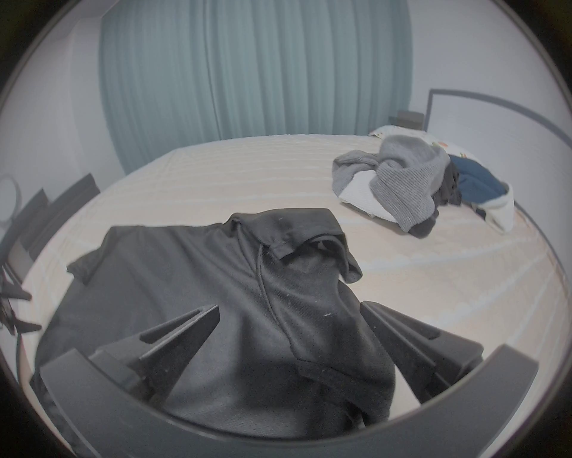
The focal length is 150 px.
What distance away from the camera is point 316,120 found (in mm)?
1110

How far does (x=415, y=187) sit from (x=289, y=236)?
0.17 metres

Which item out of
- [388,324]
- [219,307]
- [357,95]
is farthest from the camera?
[357,95]

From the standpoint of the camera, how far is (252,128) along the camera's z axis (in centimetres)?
118.0

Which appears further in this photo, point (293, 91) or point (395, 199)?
point (293, 91)

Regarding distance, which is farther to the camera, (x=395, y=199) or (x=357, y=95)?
(x=357, y=95)

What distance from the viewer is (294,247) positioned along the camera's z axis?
13.3cm

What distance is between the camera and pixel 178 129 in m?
1.15

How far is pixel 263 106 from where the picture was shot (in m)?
1.05

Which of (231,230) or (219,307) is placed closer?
(219,307)

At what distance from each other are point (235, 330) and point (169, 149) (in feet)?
6.29

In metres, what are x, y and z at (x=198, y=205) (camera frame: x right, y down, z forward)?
(-0.163, -0.044, 0.265)

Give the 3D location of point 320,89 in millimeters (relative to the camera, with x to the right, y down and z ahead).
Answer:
(276, -1103, 939)

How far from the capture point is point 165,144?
1246 millimetres

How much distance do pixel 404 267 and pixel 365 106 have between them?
1490 millimetres

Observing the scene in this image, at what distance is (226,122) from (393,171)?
1.46m

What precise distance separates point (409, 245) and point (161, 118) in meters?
2.01

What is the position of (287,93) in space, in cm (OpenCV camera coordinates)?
(1.7, -107.9, 97.7)

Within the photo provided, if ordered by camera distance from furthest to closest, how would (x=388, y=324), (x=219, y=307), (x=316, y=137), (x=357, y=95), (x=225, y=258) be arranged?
(x=357, y=95) > (x=316, y=137) > (x=225, y=258) > (x=219, y=307) > (x=388, y=324)

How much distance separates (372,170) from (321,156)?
257mm

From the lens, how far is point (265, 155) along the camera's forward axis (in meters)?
0.50

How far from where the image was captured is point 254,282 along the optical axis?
0.14 m

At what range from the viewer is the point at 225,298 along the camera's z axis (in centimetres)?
13.0
